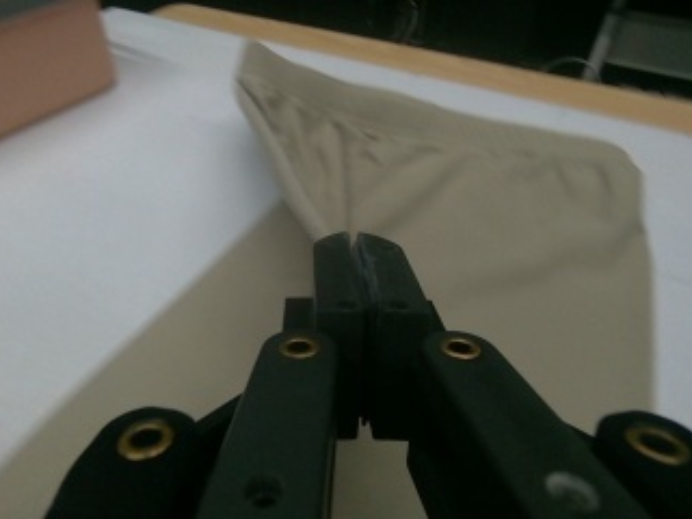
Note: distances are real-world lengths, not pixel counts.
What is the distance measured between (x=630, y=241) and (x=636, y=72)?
58.00 inches

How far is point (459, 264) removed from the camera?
24.5 cm

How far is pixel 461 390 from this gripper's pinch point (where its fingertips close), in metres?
0.053

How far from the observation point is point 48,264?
0.798 feet

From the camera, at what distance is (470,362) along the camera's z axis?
0.227 ft

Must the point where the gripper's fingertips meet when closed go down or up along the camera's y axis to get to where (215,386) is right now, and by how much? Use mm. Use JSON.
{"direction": "down", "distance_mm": 46}

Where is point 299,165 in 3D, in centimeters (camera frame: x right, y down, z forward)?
(-2.9, -5.7, 28.5)

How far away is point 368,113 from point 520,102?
0.417ft

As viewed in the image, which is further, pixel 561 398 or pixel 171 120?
pixel 171 120

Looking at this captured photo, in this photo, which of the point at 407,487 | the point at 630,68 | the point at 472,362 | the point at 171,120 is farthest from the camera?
the point at 630,68

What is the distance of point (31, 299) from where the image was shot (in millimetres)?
226

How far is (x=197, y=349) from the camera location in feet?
0.678

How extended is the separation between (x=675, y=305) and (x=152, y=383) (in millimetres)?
240

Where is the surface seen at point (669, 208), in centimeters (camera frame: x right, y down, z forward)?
(18.4, -2.9, 27.9)

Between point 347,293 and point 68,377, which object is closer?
point 347,293

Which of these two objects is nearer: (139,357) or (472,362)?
(472,362)

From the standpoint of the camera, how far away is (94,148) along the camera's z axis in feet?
1.068

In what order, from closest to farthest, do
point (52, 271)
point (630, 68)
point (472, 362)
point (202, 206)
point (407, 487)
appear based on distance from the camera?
point (472, 362) < point (407, 487) < point (52, 271) < point (202, 206) < point (630, 68)

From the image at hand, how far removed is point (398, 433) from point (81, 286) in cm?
21.1

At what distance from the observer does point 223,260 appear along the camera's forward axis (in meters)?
0.247

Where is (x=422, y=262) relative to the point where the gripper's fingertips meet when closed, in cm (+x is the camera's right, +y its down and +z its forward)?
(3.8, -0.5, 13.3)

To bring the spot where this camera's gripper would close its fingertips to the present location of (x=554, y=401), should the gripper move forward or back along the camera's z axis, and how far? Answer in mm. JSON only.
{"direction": "forward", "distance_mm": 80}

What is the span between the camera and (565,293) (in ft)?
0.764

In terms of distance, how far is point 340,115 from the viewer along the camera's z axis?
1.067 ft

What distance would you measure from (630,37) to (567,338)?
1.525m

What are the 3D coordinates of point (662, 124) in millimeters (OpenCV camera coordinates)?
(244, -105, 378)
